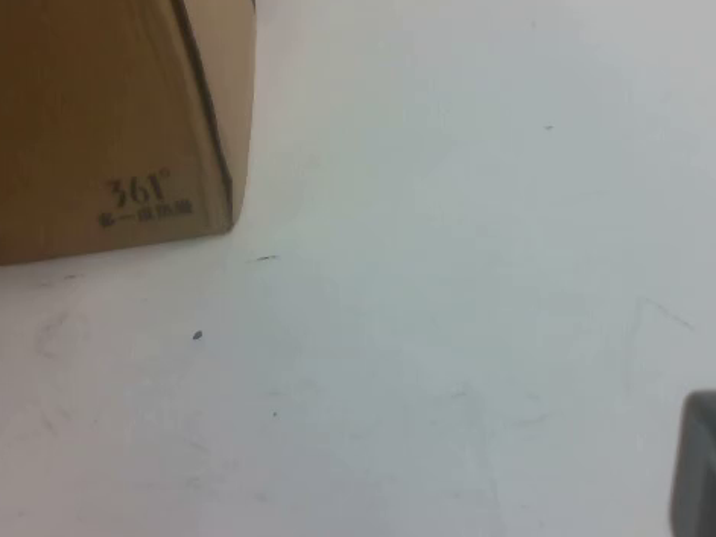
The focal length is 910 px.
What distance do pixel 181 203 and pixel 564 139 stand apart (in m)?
0.17

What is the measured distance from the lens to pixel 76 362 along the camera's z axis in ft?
1.08

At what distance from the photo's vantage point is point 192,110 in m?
0.34

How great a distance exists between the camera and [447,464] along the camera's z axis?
27.5cm

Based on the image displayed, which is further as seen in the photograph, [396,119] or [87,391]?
[396,119]

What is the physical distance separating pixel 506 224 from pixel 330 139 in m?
0.10

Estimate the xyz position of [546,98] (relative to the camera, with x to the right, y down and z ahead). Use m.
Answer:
(0.088, -0.079, 0.426)

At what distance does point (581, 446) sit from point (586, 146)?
0.529 ft

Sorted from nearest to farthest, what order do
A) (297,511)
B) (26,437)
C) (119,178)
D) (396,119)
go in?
(297,511) < (26,437) < (119,178) < (396,119)

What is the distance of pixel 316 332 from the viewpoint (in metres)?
0.33

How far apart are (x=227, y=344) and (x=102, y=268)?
0.07 meters

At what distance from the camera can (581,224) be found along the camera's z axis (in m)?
0.35

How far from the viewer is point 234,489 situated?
0.915 feet

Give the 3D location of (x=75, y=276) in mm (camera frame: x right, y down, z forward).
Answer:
(-112, 3, 369)

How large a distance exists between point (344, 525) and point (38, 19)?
19.2 centimetres

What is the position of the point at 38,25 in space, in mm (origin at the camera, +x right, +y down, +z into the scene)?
(-106, -81, 311)

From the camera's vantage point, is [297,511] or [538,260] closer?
[297,511]

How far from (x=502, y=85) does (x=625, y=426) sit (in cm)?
21.3

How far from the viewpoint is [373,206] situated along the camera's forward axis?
379mm

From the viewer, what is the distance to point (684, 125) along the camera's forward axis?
1.293 feet

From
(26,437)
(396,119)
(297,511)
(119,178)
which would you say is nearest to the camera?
(297,511)

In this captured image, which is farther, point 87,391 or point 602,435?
point 87,391

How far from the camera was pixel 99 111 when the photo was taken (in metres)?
0.33
